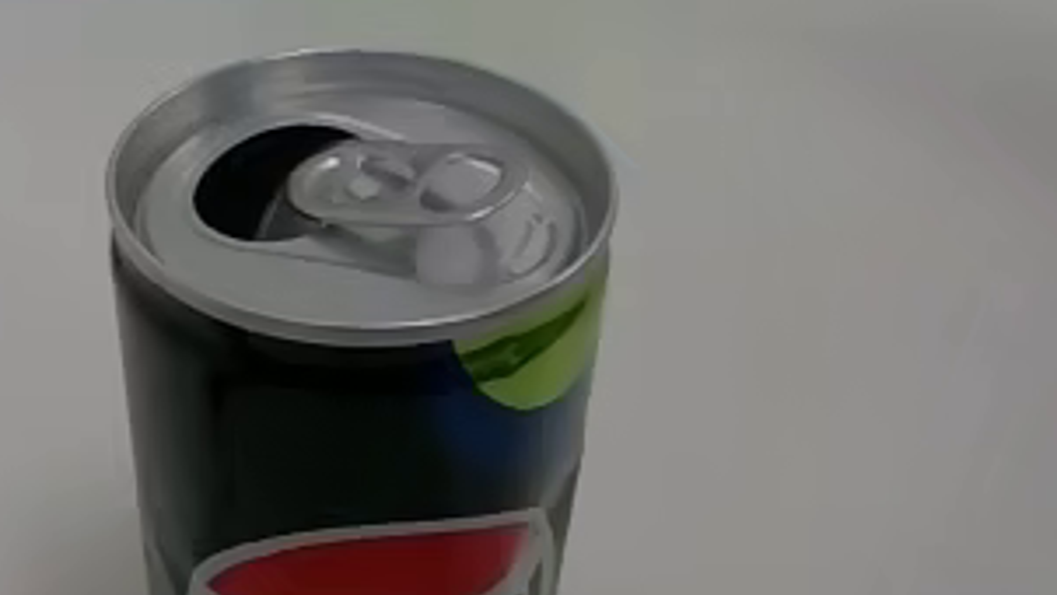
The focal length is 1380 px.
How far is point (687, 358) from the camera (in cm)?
28.1
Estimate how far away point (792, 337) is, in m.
0.287
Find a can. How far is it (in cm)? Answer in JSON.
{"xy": [362, 358], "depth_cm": 12.6}
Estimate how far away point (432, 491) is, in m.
0.137
